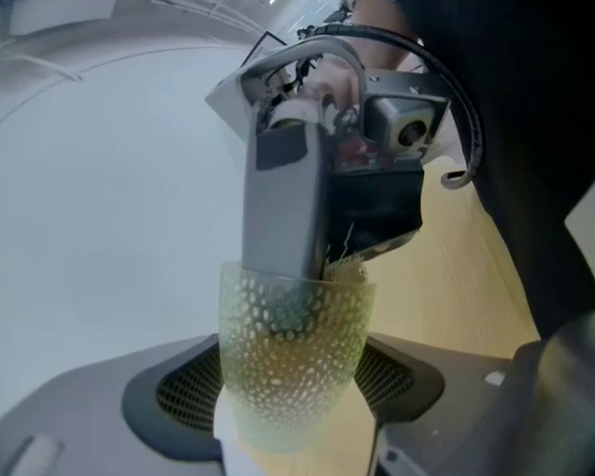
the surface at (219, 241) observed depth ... 53.8 cm
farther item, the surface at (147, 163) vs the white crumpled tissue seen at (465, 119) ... White crumpled tissue not visible
